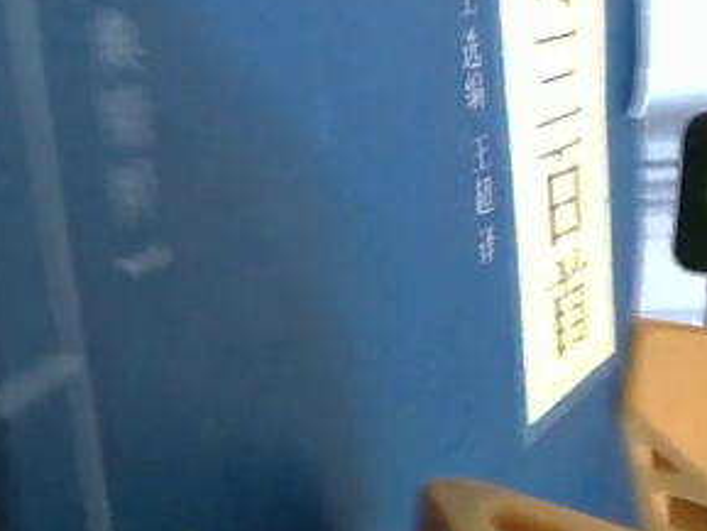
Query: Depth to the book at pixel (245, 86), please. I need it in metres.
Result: 0.075 m
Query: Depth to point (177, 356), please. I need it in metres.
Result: 0.071 m
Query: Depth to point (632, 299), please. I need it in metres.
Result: 0.149 m
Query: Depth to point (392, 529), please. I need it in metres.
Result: 0.099 m
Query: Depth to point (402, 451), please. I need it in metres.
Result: 0.099 m
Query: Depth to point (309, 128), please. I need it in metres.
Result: 0.083 m
